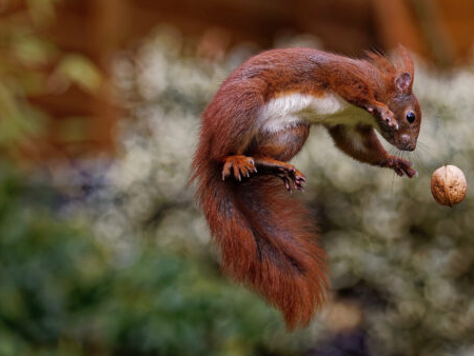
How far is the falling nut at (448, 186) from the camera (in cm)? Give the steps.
Edges: (449, 164), (449, 206)
Real size ≈ 3.4 cm
Size in pixels = 206 - 164 = 42 px
Focal length ≈ 6080 px
Depth = focal length · real size / size in pixels = 6080 · 3.4 / 42 = 492.2 cm
